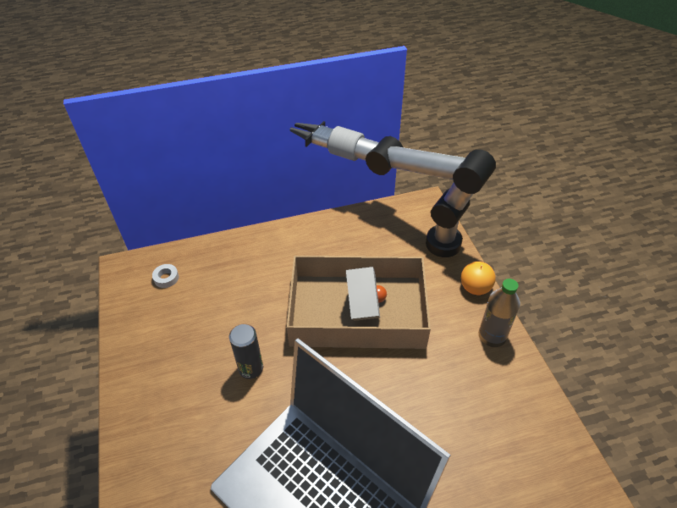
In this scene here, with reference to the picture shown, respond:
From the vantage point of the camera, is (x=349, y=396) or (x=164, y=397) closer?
(x=349, y=396)

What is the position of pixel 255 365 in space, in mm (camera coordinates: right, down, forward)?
(-170, 226, 1131)

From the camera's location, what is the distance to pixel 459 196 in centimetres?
124.0

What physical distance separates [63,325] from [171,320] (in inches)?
45.66

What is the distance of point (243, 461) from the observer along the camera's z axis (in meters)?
1.04

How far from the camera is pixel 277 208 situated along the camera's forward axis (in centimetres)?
190.5

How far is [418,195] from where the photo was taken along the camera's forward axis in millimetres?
1537

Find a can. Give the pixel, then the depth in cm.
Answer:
(246, 350), 108.1 cm

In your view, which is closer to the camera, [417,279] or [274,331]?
[274,331]

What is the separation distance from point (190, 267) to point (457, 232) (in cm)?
66.9

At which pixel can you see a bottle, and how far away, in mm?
[499, 314], 1125 mm

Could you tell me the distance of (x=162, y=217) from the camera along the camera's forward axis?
179.2 centimetres

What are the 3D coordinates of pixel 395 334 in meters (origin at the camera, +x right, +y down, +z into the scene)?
(0.121, 0.171, 1.173)

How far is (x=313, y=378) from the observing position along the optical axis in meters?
1.00

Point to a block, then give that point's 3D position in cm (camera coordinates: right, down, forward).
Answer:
(362, 294), at (5.1, 8.6, 118.3)

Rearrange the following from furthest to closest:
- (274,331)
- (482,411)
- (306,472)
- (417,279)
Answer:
(417,279), (274,331), (482,411), (306,472)

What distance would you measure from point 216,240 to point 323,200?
1.934 feet

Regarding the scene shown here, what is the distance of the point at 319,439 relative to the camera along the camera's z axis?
1.06m

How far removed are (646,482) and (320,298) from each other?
127.7cm

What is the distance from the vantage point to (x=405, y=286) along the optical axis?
1321 millimetres
